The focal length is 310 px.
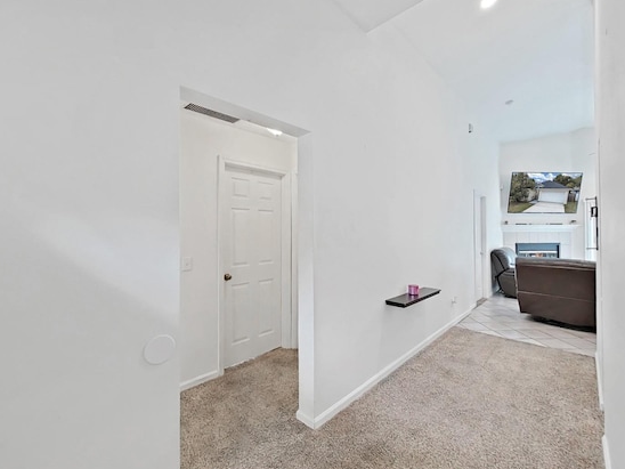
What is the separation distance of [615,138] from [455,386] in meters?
2.16

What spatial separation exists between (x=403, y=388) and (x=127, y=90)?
9.03ft

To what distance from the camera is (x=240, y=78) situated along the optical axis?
1.64 m

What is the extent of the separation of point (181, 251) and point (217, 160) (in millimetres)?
897

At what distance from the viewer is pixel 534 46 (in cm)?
350

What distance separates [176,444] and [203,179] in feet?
6.70

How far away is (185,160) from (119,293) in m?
1.70

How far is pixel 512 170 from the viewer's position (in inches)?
281

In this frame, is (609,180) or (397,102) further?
(397,102)

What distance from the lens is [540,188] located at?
271 inches

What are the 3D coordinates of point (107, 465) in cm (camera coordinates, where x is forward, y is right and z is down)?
(120, -78, 88)

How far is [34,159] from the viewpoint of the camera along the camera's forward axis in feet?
3.48

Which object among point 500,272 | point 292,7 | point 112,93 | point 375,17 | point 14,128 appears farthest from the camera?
point 500,272

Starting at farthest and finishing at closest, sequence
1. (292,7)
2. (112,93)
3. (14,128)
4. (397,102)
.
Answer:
(397,102)
(292,7)
(112,93)
(14,128)

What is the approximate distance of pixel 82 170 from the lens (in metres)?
1.15

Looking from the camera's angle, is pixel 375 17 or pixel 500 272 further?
pixel 500 272

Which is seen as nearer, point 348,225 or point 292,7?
point 292,7

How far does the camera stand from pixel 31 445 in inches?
41.5

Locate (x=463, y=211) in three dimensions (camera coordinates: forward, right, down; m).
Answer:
(4.61, 2.25, -0.34)

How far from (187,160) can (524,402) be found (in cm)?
333

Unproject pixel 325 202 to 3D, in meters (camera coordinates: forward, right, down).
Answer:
(2.20, 0.09, -0.23)

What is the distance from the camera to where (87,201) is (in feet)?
3.80

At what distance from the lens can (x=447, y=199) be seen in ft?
13.4
